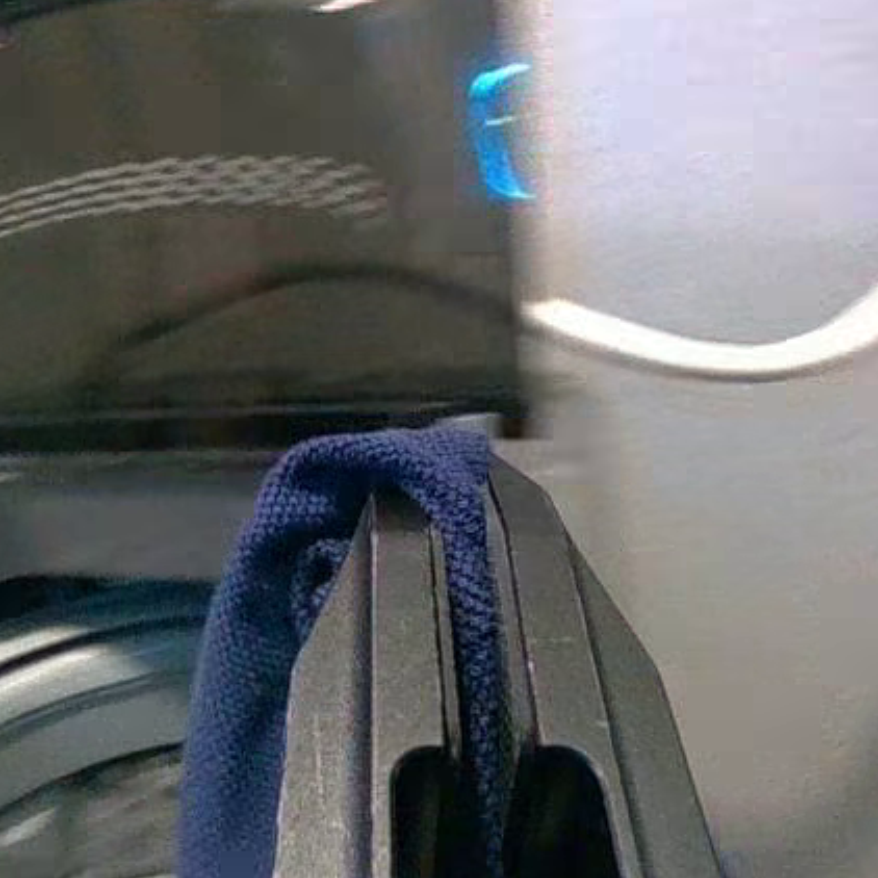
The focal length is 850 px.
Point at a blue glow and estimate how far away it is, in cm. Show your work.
Location: (489, 84)
Opposite edges: (498, 67), (500, 196)
Apparent size = sqrt((500 - 498)^2 + (196 - 67)^2) = 129 px
Real size ≈ 6.3 cm
Distance from the camera = focal length * real size / apparent size = 850 * 6.3 / 129 = 41.5 cm
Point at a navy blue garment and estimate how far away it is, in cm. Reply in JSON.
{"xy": [292, 550], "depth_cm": 10.3}
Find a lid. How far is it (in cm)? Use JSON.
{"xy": [157, 165], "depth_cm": 46.8}
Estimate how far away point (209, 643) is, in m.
0.107
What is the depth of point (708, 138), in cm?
52.8
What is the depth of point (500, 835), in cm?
7.1
